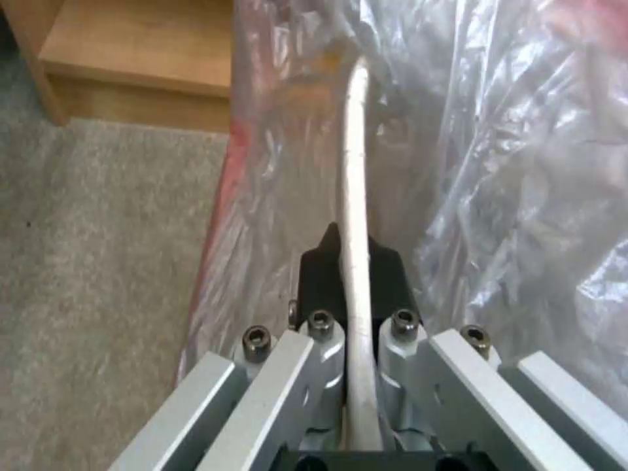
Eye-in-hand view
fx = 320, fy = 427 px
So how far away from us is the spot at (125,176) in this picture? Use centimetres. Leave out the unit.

83.7

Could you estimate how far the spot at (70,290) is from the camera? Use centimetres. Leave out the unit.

84.4

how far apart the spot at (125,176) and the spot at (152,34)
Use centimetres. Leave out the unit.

32.3

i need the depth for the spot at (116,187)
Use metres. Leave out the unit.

0.852

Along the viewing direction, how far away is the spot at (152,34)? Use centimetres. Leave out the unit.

63.7

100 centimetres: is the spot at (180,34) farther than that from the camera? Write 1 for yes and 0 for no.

0

